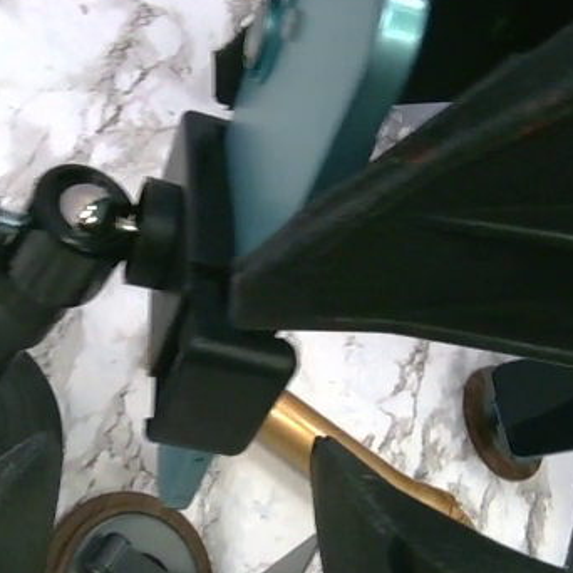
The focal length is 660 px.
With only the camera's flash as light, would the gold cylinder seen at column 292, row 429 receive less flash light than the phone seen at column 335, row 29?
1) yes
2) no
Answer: 1
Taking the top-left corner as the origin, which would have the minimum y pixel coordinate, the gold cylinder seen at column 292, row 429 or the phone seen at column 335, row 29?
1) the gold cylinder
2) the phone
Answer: 2
